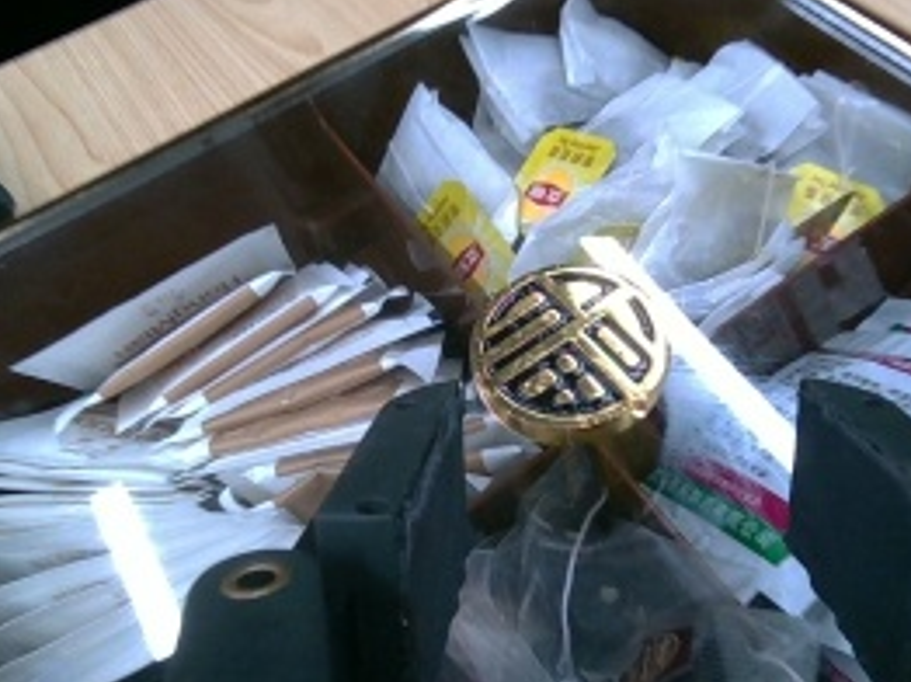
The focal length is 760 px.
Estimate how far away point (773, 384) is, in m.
0.190
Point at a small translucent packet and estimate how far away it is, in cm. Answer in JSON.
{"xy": [610, 57], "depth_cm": 22.4}
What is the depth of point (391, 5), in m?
0.317
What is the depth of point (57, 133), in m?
0.294
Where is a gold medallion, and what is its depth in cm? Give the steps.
Location: (568, 346)
Edge pixels: (475, 364), (665, 345)
Apparent size = sqrt((665 - 475)**2 + (364 - 345)**2) = 191 px
True size ~ 3.3 cm
Depth = focal length * true size / apparent size = 760 * 3.3 / 191 = 13.1 cm
